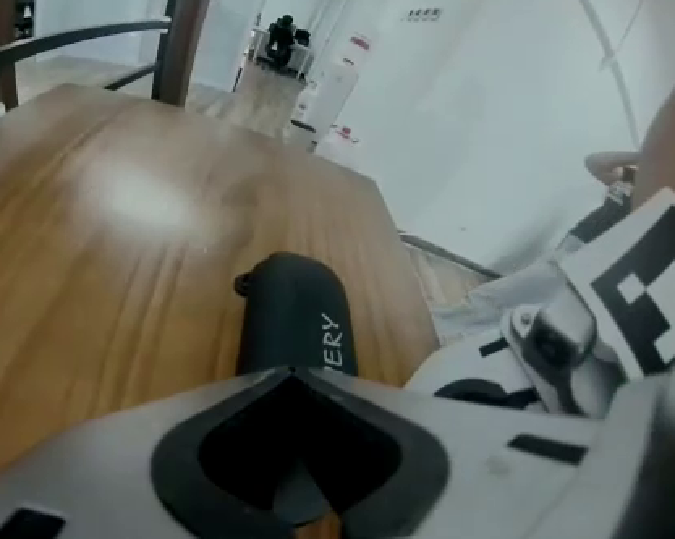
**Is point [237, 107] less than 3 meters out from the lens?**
Yes.

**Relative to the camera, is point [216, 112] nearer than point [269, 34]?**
Yes.

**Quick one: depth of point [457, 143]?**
1.53 meters.

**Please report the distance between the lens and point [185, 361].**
0.13 meters.

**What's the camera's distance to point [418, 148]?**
1.54 meters.

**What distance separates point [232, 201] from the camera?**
0.23 meters.

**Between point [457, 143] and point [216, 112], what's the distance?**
2.14 meters.

